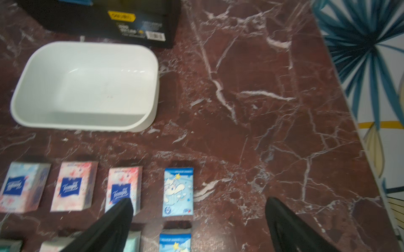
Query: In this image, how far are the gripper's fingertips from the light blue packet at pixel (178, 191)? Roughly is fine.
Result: 170 mm.
